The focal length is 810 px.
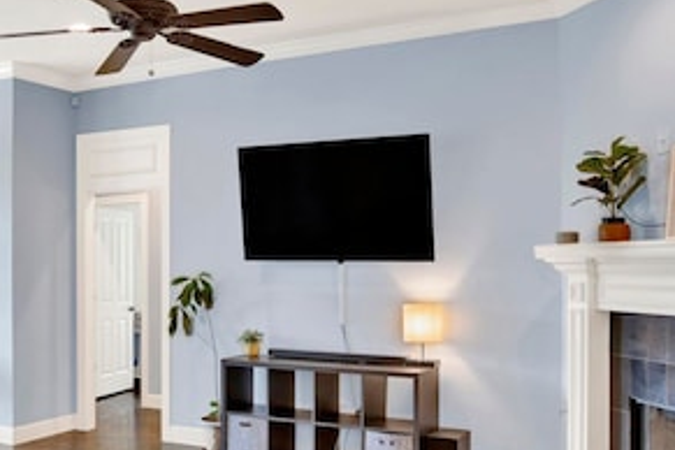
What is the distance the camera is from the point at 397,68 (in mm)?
5443

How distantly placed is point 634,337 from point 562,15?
6.30 feet

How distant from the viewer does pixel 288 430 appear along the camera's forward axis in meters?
5.46

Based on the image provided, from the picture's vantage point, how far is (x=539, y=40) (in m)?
5.05

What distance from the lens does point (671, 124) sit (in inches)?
165

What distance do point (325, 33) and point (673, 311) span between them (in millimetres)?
2864

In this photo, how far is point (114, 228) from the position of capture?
8.33 meters

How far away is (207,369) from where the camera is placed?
6037 millimetres

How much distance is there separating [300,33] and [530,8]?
150cm

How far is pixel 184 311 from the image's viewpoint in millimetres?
6057

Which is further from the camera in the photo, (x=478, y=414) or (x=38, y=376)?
(x=38, y=376)

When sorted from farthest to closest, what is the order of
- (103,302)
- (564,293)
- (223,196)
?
1. (103,302)
2. (223,196)
3. (564,293)

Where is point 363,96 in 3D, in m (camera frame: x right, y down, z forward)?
(0.16, -0.87, 5.54)

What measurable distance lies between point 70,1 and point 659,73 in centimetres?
327

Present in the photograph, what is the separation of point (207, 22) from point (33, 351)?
160 inches

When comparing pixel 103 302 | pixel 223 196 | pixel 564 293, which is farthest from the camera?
pixel 103 302

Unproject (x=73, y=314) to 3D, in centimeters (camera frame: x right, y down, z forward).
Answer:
(-224, 75, 659)

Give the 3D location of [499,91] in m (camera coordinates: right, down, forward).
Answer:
(0.99, -0.82, 5.15)

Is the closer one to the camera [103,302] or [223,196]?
[223,196]

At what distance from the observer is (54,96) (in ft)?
21.4

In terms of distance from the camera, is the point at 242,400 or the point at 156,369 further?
the point at 156,369

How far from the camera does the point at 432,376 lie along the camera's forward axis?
5132 mm

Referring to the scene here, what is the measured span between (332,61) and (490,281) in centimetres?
185
